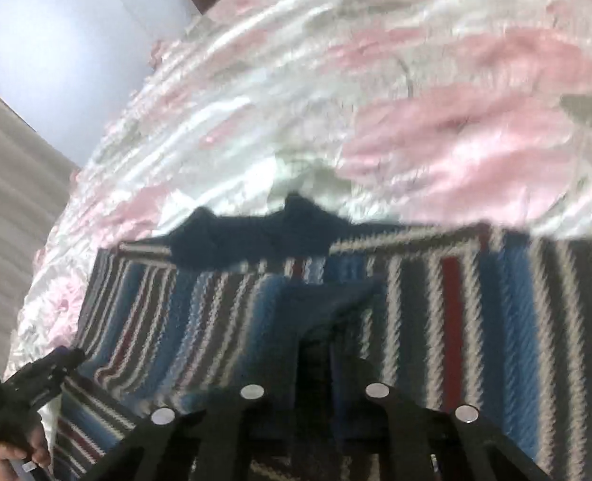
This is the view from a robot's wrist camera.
Euclidean the sweater located at 479,317–the spot at 208,299 = 200 mm
camera depth of the spot at 479,94 = 220 mm
nearer the camera, the sweater located at 479,317 or the spot at 259,255 = the sweater located at 479,317
sensor-to-spot at 208,299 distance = 230 mm
camera depth of the spot at 103,173 = 589 mm
the spot at 505,172 distance from lens = 173 mm
d(the spot at 103,173, the spot at 259,255) = 593 mm
depth of the spot at 390,30 = 355 mm
